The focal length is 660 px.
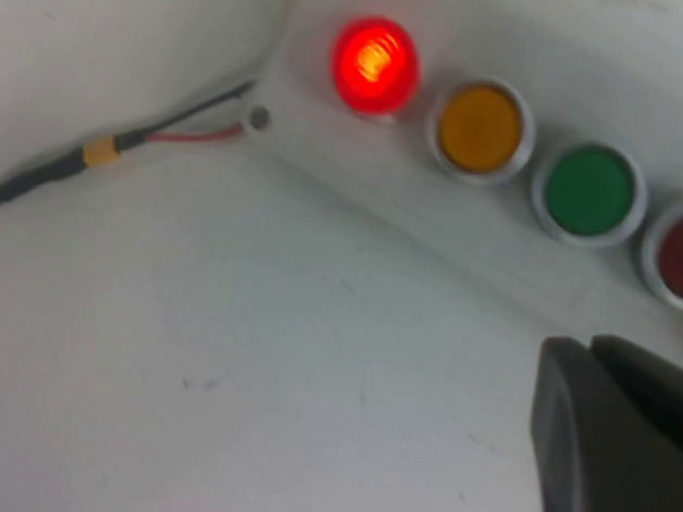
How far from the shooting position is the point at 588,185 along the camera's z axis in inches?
7.67

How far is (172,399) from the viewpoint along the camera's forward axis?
0.300 meters

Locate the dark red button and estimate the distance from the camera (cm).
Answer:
[672,257], 18.8 cm

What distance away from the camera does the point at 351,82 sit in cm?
19.9

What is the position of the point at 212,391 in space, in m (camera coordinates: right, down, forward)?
(-0.058, 0.062, 0.296)

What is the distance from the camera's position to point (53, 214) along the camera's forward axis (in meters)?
0.306

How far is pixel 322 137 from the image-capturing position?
214 millimetres

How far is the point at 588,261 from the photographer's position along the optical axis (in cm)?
20.5

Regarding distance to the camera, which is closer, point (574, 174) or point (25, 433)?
point (574, 174)

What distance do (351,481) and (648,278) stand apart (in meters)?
0.156

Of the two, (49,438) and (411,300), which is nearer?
(411,300)

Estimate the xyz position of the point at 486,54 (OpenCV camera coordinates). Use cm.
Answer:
(4.5, -6.2, 20.5)

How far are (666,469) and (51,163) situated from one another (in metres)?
0.305

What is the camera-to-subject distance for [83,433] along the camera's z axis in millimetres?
309

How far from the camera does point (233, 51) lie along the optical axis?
11.27 inches

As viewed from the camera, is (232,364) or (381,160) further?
(232,364)

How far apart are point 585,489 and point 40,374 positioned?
31.0 centimetres

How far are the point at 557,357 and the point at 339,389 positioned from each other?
19.1cm
